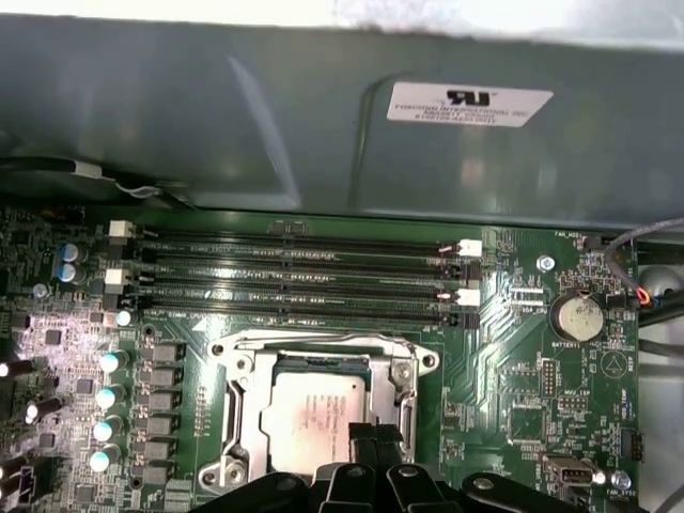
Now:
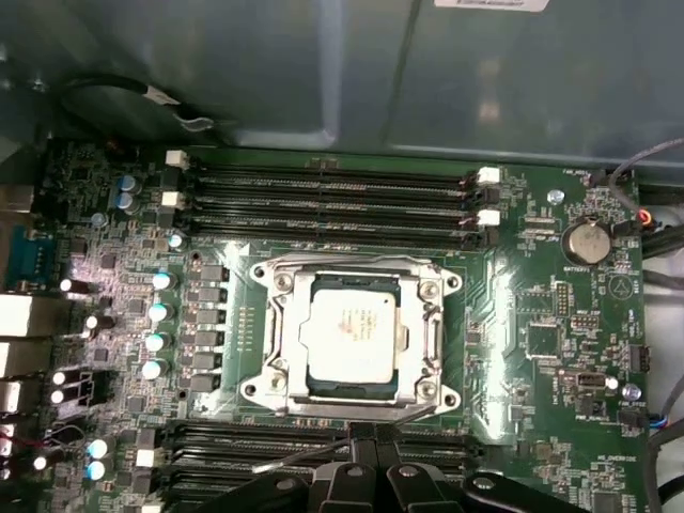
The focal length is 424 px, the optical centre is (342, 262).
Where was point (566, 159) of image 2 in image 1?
[560, 223]
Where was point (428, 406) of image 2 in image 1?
hidden
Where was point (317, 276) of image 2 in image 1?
[280, 356]
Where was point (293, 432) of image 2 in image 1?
out of view
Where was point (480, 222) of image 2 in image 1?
[459, 301]
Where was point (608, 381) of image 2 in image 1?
[595, 476]
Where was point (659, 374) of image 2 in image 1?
[653, 453]
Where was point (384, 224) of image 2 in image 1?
[354, 297]
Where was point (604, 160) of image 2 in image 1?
[601, 225]
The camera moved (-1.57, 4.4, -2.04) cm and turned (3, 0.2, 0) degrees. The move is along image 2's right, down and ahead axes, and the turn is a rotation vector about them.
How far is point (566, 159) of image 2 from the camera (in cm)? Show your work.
Same point in image 1: (560, 223)
Lens distortion: small
Corrected for the turn = (560, 223) rotated by (-3, -0.2, 0) degrees = (557, 245)
Shift in y = 245 - 159 = 86 px
Pixels from centre = 245 - 262 = -17 px
Depth = (focal length · move down - pixels from centre · move ahead) / shift = (424 · 4.4 - (-17) · (-2.04)) / 86 = (1865.6 - 34.68) / 86 = 1830.92 / 86 = 21.3 cm
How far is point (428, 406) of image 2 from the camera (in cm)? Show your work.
Same point in image 1: hidden, so can't triangulate
Depth by eye ≈ 19.6 cm
